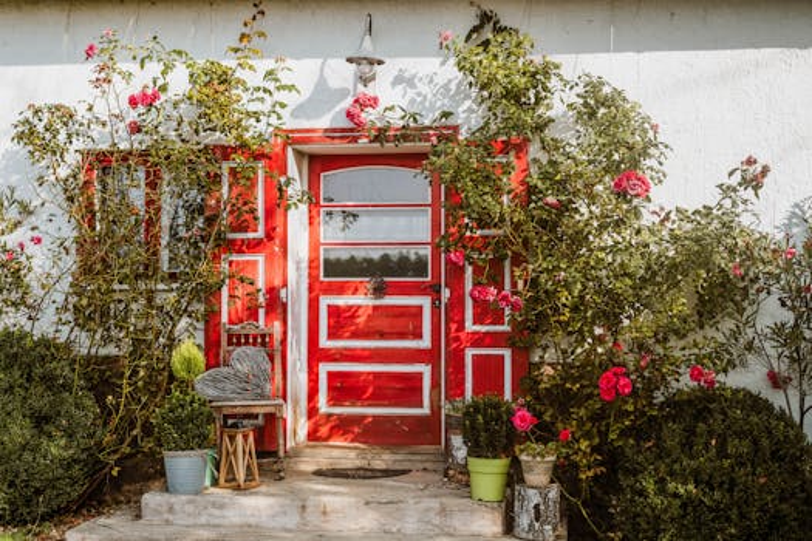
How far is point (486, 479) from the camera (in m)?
5.730
